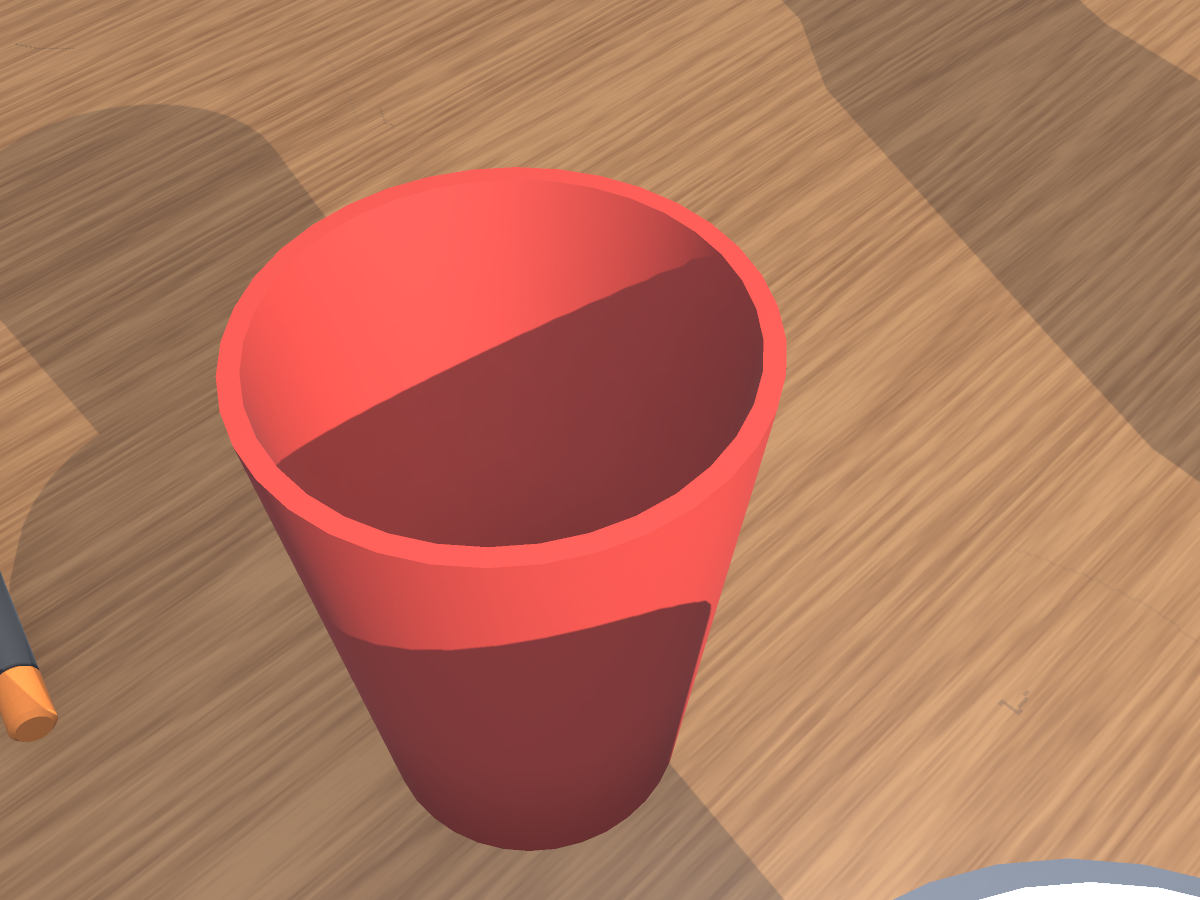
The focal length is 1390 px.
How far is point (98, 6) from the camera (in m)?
0.417
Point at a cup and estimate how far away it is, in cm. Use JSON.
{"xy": [510, 431], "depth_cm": 23.8}
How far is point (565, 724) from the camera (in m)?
0.196
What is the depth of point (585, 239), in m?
0.210
